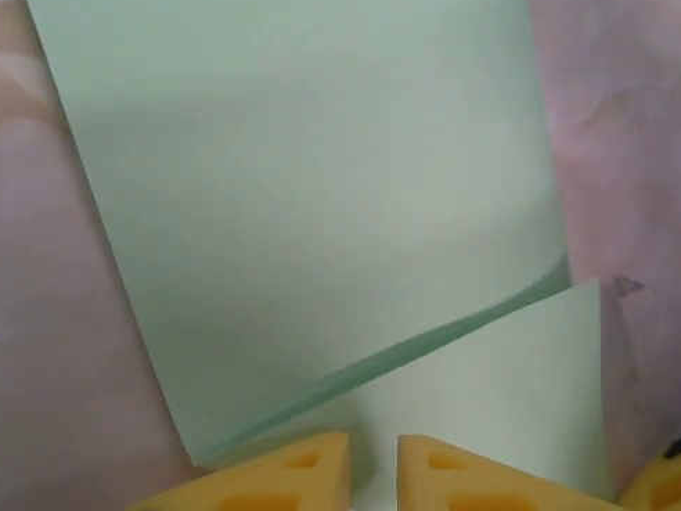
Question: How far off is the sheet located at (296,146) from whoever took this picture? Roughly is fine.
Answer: 10 centimeters

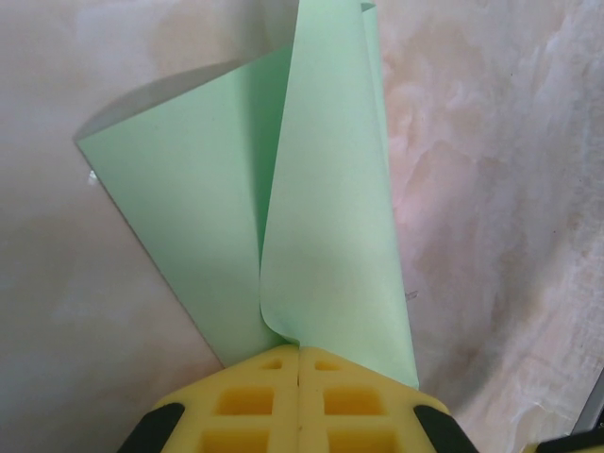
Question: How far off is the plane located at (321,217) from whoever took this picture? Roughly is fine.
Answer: 9 centimeters

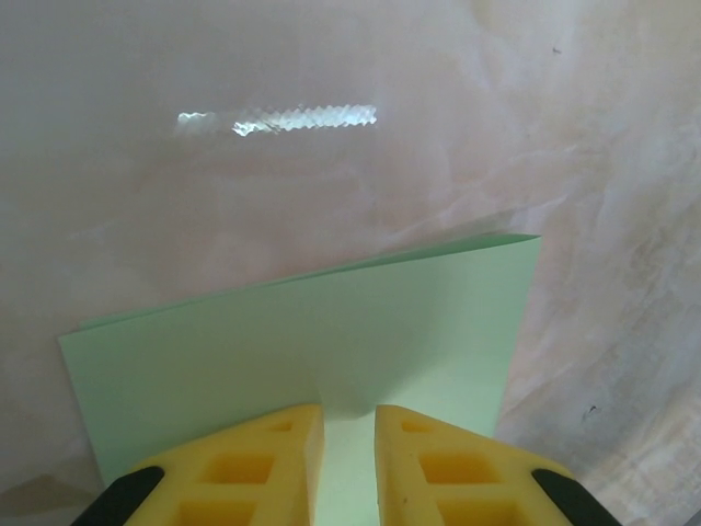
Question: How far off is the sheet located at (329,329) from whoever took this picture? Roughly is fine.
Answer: 9 centimeters

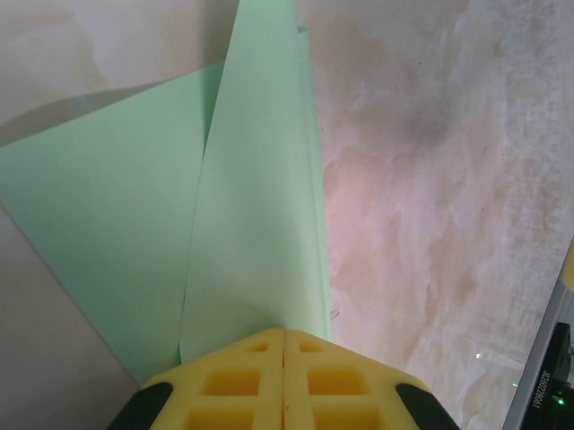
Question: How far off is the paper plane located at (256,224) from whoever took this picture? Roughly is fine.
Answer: 9 centimeters

